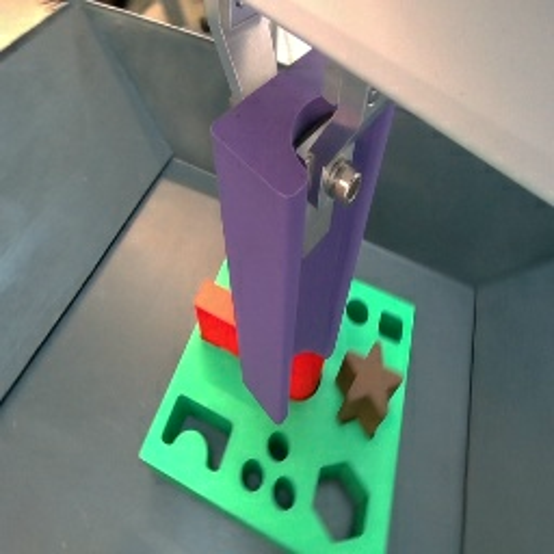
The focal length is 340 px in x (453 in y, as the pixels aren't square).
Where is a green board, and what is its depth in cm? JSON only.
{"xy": [269, 477], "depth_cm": 31.3}
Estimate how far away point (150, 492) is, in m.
0.349
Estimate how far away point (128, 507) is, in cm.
34.2
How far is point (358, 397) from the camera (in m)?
0.297
